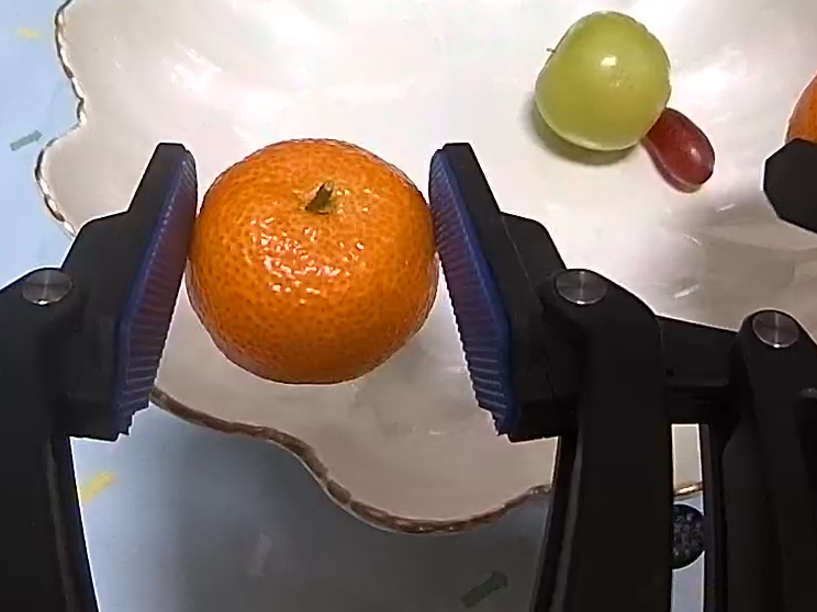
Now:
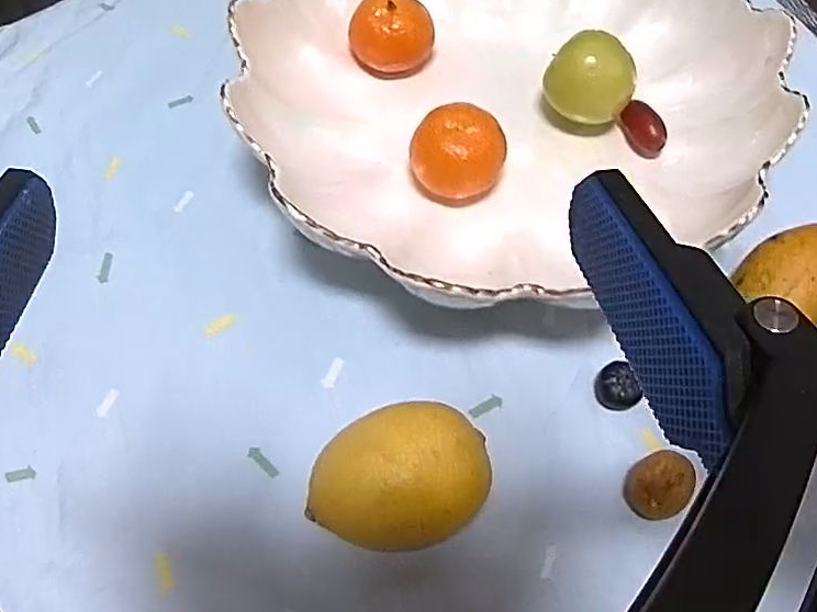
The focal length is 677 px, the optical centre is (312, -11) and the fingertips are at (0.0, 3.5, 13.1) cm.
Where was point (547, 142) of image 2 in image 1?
[544, 177]
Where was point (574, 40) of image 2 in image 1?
[581, 29]
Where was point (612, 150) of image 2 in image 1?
[636, 183]
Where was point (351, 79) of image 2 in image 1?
[252, 97]
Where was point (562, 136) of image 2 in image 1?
[566, 168]
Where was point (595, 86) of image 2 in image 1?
[617, 98]
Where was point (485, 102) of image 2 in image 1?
[448, 118]
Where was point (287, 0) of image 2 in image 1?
out of view
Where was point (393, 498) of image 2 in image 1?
out of view
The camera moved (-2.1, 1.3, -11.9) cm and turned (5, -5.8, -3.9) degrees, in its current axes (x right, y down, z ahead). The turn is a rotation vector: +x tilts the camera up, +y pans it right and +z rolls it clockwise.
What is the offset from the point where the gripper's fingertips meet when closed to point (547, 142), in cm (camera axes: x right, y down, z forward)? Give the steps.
Match in image 1: (544, 177)
Lens distortion: large, but it has little effect on this depth
Corrected for the turn = (544, 177) rotated by (-5, 5.8, 3.9) degrees = (616, 271)
Parallax in y = 271 - 142 = 129 px
Pixels from centre = 271 - (-11) = 282 px
Depth = (focal length * move down - pixels from centre * move ahead) / parallax = (677 * 1.3 - 282 * (-11.9)) / 129 = (880.1 - (-3355.8)) / 129 = 4235.9 / 129 = 32.8 cm
Right of the camera ~ 12.1 cm
Down from the camera ~ 7.9 cm
Offset = (right, down, depth) - fingertips = (12.1, 7.9, 32.8) - (0.0, 3.5, 13.1) = (12.1, 4.4, 19.7) cm
Between the fingers? no
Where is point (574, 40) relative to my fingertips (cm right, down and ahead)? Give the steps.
Match in image 1: (581, 29)
Lens distortion: small
Corrected for the turn = (581, 29) rotated by (-5, 5.8, 3.9) degrees = (662, 114)
Parallax in x = 662 - 574 = 88 px
Pixels from centre = 662 - 312 = 350 px
Depth = (focal length * move right - pixels from centre * move ahead) / parallax = (677 * (-2.1) - 350 * (-11.9)) / 88 = (-1421.7 - (-4165)) / 88 = 2743.3 / 88 = 31.2 cm
Right of the camera ~ 12.7 cm
Down from the camera ~ 2.4 cm
Offset = (right, down, depth) - fingertips = (12.7, 2.4, 31.2) - (0.0, 3.5, 13.1) = (12.7, -1.1, 18.1) cm
Between the fingers? no
